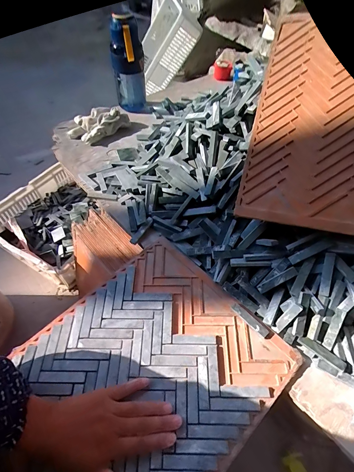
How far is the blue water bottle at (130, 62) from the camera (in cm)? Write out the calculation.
Edge pixels: (124, 13), (132, 112)
Actual size ≈ 22.2 cm
Apparent size = √((132 - 124)² + (112 - 13)²) = 99 px
Focal length ≈ 260 px
Depth = focal length · actual size / apparent size = 260 · 22.2 / 99 = 58.3 cm
